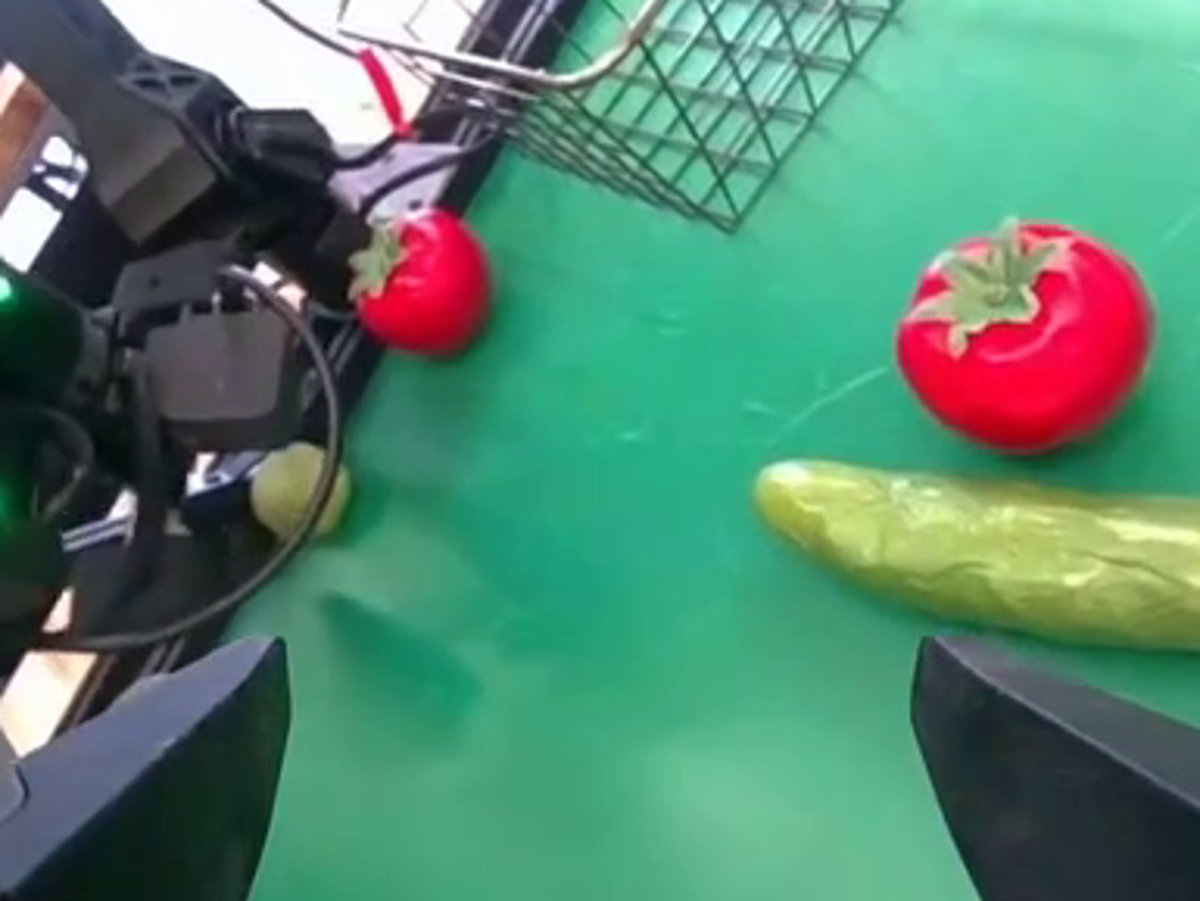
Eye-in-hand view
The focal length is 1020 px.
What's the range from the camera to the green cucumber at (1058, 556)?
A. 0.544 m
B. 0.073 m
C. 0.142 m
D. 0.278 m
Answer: D
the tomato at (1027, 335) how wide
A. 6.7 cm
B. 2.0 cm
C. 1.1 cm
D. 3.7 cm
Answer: A
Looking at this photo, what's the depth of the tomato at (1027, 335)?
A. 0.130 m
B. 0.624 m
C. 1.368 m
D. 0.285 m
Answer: D
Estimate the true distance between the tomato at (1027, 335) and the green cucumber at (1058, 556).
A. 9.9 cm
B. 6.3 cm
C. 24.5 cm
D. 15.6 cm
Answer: B
